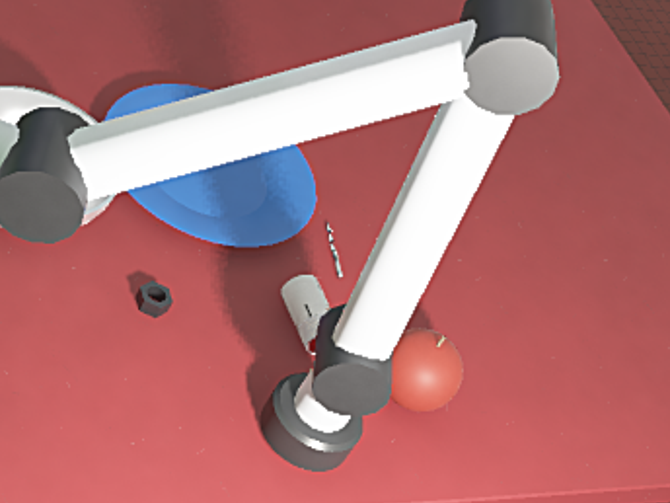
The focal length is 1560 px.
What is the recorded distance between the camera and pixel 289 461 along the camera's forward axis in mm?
1214

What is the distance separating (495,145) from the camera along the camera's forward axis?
1.029 metres

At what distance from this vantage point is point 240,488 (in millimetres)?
1182

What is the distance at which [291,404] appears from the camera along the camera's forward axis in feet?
3.987

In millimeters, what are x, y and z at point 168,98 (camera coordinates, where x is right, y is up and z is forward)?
(-155, 143, 1452)

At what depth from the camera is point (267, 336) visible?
1308 millimetres

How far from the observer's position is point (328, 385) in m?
1.161

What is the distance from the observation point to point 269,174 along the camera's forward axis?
1.447m

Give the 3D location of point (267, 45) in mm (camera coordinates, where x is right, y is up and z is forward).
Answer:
(-69, 210, 1598)

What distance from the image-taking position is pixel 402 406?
1.300 m

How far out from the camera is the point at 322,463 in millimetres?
1214
